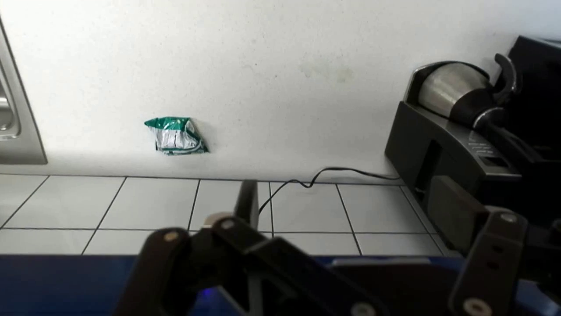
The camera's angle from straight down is 33°.
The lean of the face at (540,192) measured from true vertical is 87°.
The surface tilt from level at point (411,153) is 90°.
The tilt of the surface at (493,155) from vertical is 6°.
